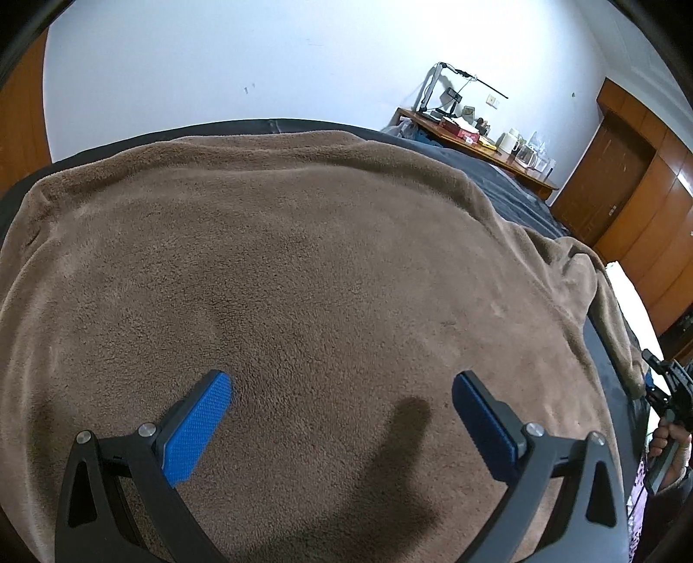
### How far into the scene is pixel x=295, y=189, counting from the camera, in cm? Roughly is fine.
20cm

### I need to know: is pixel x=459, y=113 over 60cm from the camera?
Yes

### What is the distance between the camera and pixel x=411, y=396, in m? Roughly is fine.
0.12m

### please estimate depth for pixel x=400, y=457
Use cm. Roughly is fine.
10cm

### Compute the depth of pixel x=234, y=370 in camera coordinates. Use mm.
109mm

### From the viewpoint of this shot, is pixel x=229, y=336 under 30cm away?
Yes

